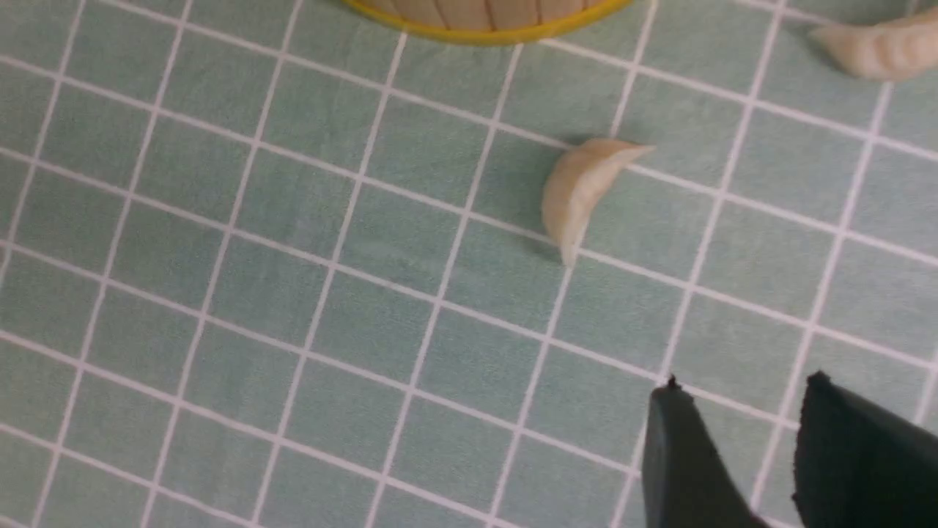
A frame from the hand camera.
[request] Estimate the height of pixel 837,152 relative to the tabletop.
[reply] Its height is 0.0 cm.
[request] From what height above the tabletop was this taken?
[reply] It's 27.9 cm up.
